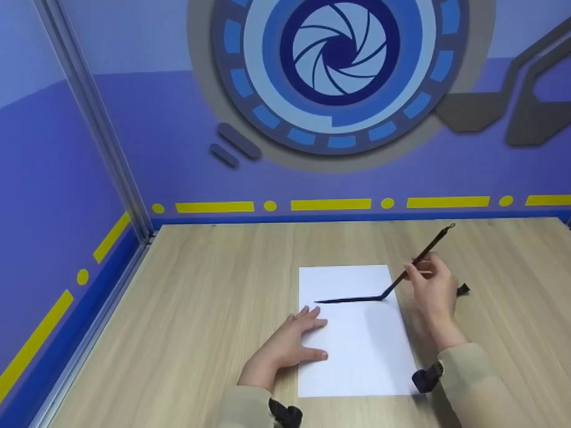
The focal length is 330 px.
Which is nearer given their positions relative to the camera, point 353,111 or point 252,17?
point 252,17

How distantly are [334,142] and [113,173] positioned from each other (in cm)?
55.1

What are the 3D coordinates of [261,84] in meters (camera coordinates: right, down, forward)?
(-0.051, -0.283, 0.722)

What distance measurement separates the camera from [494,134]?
0.753 metres

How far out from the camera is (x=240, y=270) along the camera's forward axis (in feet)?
2.643

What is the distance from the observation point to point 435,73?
679 millimetres

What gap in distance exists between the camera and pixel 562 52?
63.0cm

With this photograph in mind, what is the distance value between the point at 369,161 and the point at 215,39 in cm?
44.5

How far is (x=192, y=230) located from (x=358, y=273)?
476 millimetres

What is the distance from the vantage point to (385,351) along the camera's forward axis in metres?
0.606

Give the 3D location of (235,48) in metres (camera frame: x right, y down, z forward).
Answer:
(-0.101, -0.340, 0.678)

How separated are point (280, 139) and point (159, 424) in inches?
23.87

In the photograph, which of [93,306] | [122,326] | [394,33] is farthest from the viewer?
[93,306]

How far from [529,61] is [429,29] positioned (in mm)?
226

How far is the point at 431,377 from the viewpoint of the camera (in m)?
0.500

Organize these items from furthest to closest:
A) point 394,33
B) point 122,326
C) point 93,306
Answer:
point 93,306 > point 122,326 > point 394,33

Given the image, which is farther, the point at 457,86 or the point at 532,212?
the point at 532,212

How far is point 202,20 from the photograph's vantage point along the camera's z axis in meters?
0.648

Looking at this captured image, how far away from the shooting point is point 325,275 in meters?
0.771

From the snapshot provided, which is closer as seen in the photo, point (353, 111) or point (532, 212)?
point (353, 111)

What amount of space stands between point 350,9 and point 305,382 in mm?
692

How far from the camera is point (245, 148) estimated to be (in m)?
0.821

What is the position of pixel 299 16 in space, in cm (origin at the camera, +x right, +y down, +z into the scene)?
(2.7, -38.3, 63.0)
